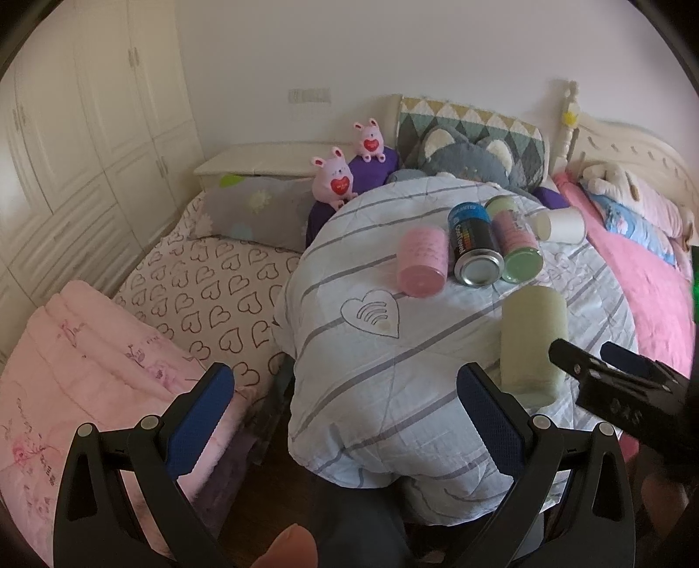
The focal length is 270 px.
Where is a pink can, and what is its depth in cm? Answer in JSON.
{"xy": [423, 251], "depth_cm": 28.1}
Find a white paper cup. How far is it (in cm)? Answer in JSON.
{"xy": [557, 225], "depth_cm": 33.8}
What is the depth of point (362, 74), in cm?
99.8
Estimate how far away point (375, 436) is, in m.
0.22
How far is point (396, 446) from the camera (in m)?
0.21
